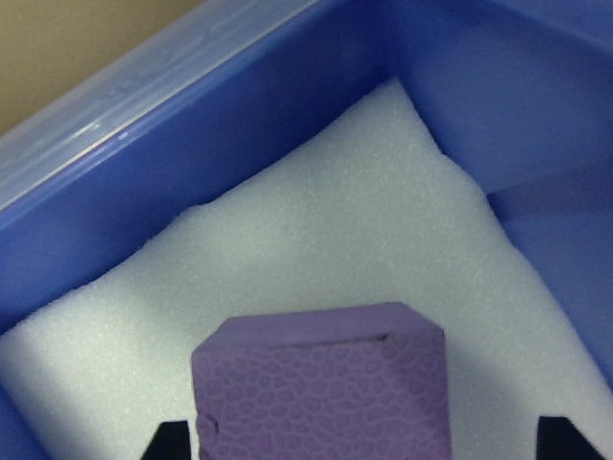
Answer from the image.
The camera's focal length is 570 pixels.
Need the closer of the surface at column 143, row 421 and the purple block at column 324, row 414 to the camera. The purple block at column 324, row 414
How far is the surface at column 99, row 88 from the purple block at column 324, row 414 in centimeters? 11.4cm
Which is the far one, the surface at column 99, row 88 or the surface at column 572, row 222? The surface at column 99, row 88
